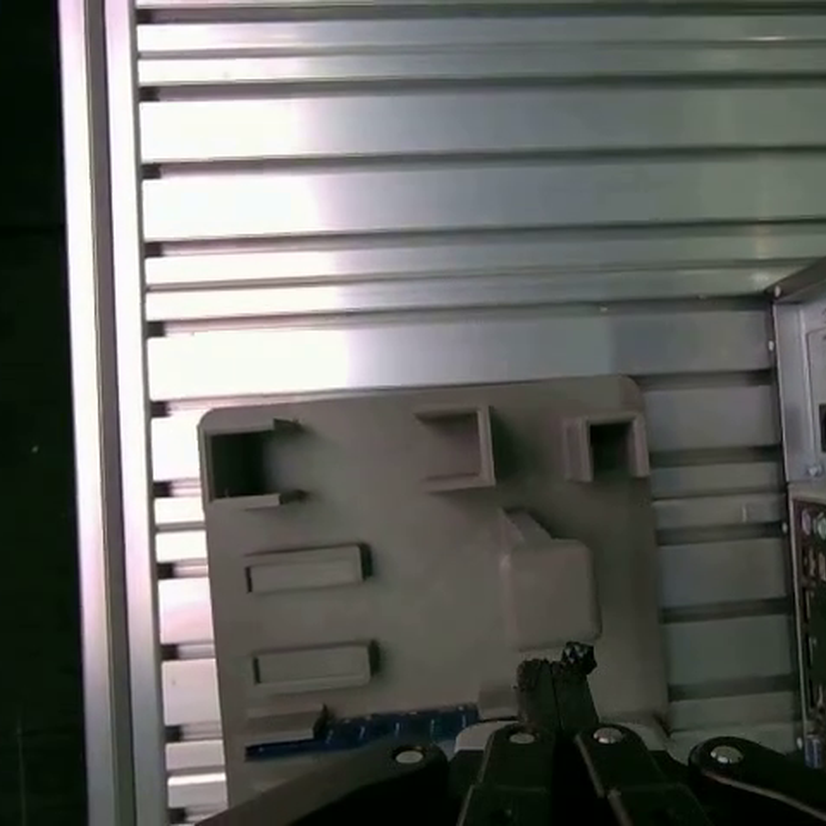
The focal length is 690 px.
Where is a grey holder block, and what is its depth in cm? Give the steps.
Location: (425, 568)
Edge pixels: (213, 606), (658, 562)
Span in the image = √((658 - 213)² + (606 - 562)²) = 447 px
Physical span ≈ 21.8 cm
Distance from the camera = focal length · physical span / span in the image = 690 · 21.8 / 447 = 33.7 cm
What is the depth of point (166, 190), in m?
0.338
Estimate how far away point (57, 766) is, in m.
1.063
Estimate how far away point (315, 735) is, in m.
0.307
